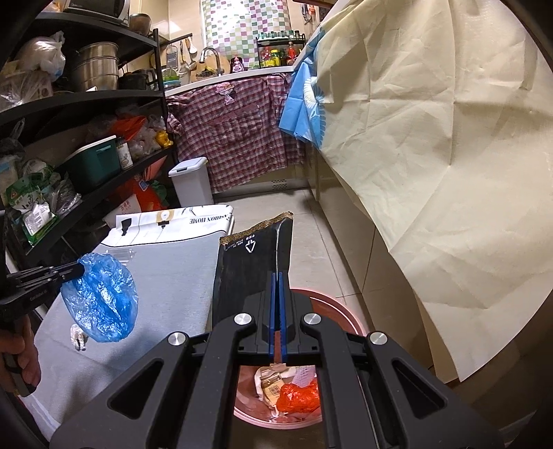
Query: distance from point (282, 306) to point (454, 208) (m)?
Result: 0.137 m.
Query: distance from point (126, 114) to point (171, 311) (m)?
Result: 1.067 m.
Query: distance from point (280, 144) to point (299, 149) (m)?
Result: 0.112 m.
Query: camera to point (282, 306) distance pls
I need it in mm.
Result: 92 mm.
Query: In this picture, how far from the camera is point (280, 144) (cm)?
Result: 119.9 cm.
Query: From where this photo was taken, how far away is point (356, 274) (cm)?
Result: 58.4 cm.
